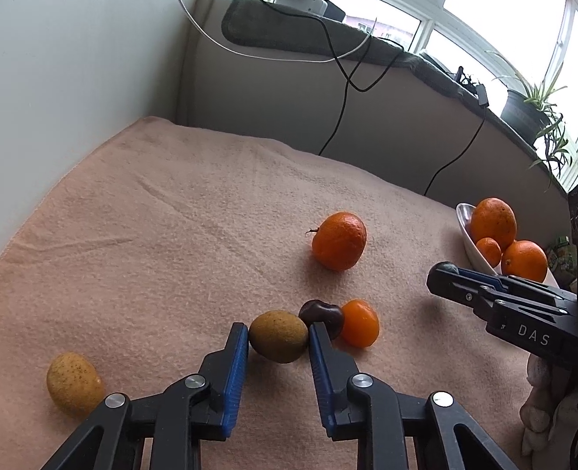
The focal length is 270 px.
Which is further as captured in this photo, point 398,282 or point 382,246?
point 382,246

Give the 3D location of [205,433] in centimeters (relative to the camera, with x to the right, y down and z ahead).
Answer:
(-2.3, 5.6, 5.8)

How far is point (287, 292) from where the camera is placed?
159 millimetres

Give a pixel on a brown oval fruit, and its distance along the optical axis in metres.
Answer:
(278, 342), 0.110 metres

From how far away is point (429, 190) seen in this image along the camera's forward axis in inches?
19.79

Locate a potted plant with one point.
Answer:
[524,106]

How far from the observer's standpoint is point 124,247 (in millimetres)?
144

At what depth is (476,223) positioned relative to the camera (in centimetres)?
27.8

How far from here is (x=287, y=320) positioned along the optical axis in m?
0.115

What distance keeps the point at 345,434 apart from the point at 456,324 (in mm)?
174

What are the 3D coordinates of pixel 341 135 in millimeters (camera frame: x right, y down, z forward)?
(90, -172, 438)

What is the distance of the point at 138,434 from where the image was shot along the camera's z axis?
5.4 cm

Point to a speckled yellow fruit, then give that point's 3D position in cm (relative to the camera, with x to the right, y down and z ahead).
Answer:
(74, 383), at (-8.2, 5.4, 6.6)

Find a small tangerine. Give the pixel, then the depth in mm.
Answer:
(360, 324), 140 mm

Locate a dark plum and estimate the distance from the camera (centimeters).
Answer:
[320,313], 13.3 centimeters

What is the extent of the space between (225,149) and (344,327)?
21.5cm

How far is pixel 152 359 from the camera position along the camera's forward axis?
0.103 metres

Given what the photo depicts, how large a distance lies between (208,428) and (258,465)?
0.162 feet

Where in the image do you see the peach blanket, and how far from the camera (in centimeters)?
(152, 232), 16.0 centimeters

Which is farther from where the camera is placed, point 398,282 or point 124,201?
point 398,282

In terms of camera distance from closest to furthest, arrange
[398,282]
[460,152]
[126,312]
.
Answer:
[126,312] → [398,282] → [460,152]

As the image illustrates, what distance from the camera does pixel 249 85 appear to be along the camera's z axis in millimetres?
387

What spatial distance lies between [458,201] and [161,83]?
615mm
